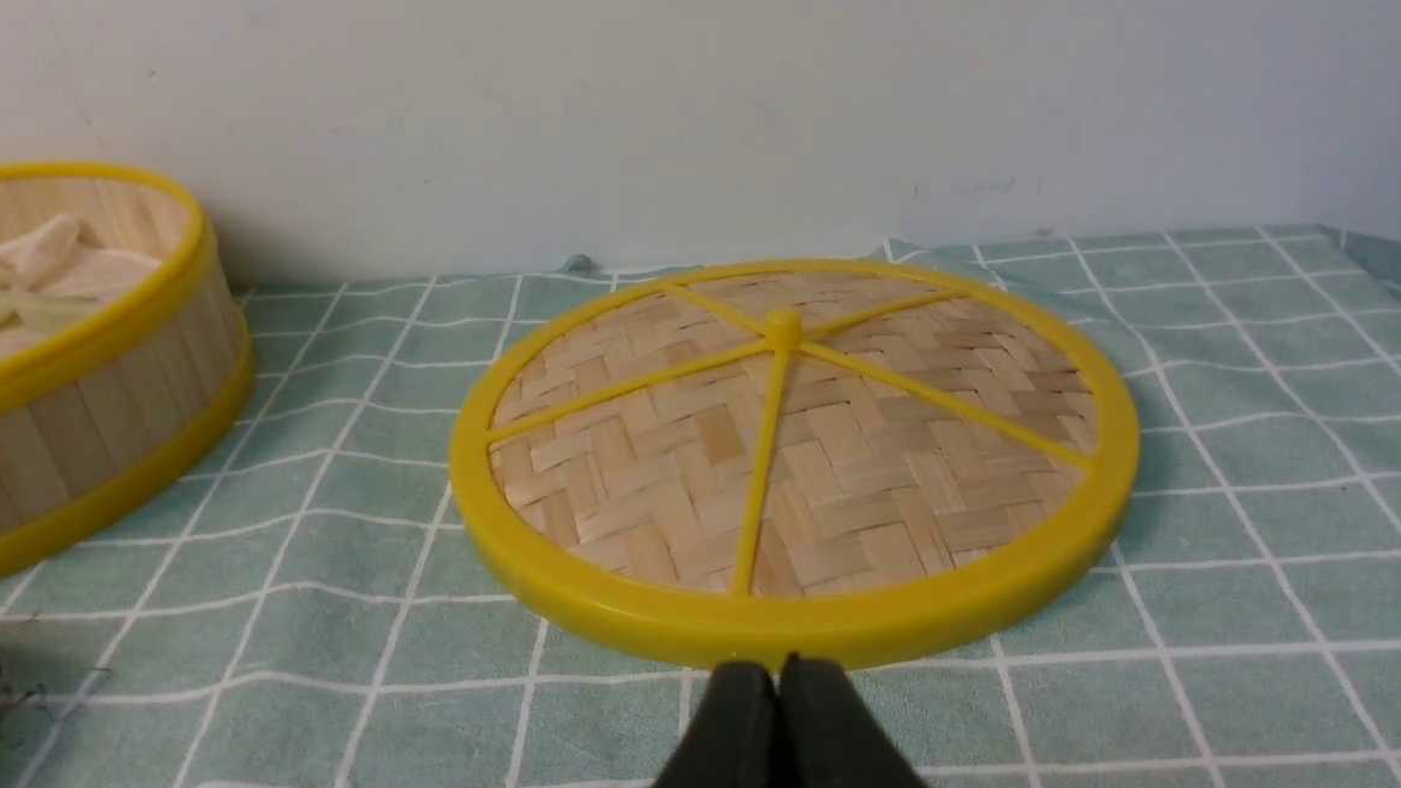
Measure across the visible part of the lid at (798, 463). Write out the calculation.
Real size ≈ 23.9 cm
Opposite edges: (451, 461), (1137, 466)
Size in the image = √((1137 - 451)² + (466 - 461)²) = 686 px
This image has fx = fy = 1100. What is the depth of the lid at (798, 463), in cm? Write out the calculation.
Distance = focal length × real size / size in the image = 1100 × 23.9 / 686 = 38.3 cm
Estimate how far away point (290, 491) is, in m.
0.420
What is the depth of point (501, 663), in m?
0.341
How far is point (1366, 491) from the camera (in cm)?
37.0
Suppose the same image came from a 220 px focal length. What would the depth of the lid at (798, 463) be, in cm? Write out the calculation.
Distance = focal length × real size / size in the image = 220 × 23.9 / 686 = 7.7 cm
